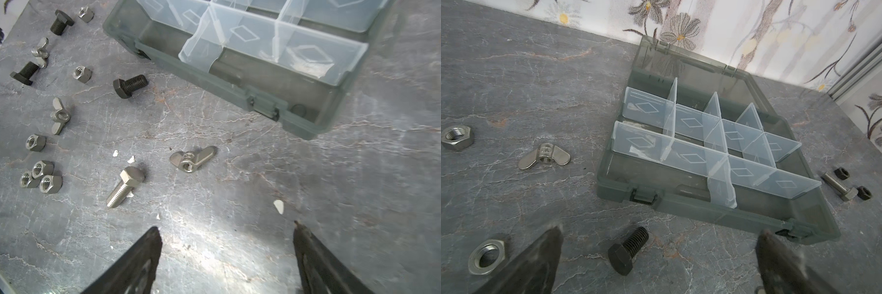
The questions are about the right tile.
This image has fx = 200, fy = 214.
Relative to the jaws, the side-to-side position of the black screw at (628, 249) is 1.1 in to the left.
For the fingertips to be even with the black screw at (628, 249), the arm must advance 2.3 in.
